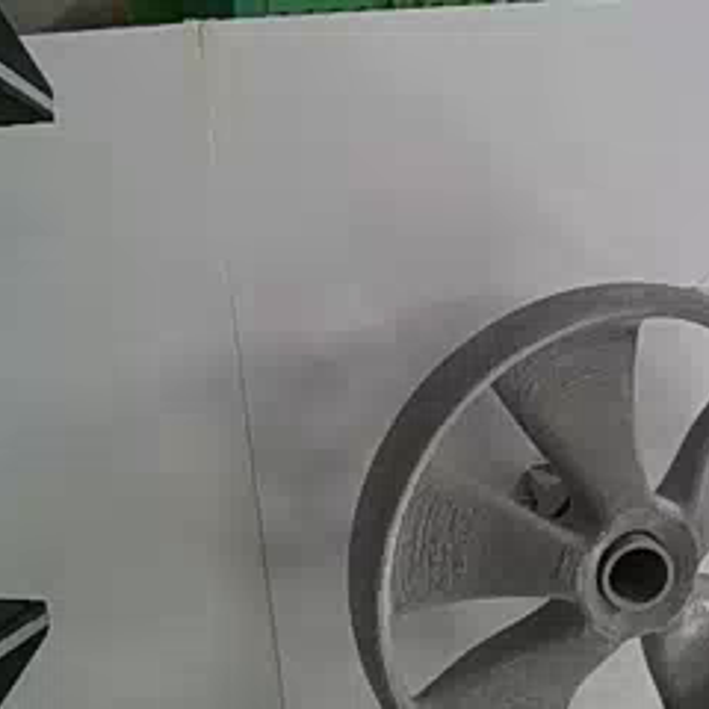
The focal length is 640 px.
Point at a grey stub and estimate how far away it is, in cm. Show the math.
Pixel: (583, 539)
Opposite edges: (602, 288), (602, 660)
Span in pixels = 660 - 288 = 372 px
Actual span: about 19.4 cm
Distance = focal length * actual span / span in pixels = 640 * 19.4 / 372 = 33.4 cm
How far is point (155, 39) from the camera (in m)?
0.363
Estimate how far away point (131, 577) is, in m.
0.417
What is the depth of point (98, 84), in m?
0.365
